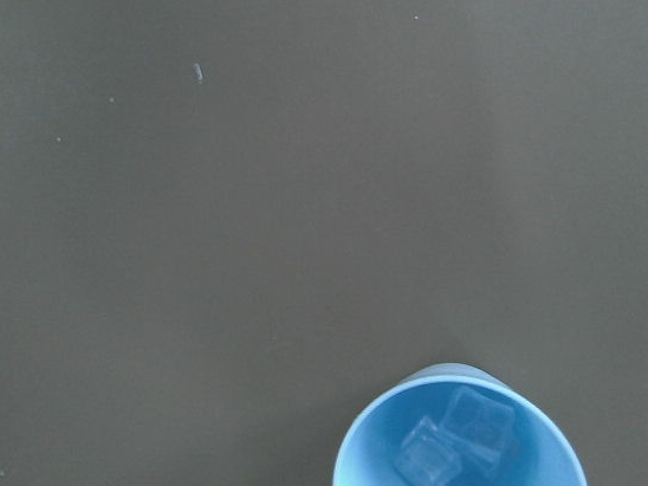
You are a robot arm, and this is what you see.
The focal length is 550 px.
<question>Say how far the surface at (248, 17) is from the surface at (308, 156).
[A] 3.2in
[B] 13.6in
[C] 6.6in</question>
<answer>A</answer>
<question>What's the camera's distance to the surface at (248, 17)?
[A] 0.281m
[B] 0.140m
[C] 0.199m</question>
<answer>A</answer>
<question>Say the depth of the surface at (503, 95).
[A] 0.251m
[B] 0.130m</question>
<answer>A</answer>
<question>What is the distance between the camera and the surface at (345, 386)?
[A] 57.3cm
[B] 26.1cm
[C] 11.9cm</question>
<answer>B</answer>
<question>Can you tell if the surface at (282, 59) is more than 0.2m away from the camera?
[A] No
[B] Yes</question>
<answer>B</answer>
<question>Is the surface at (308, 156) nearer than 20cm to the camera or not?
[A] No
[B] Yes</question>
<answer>A</answer>
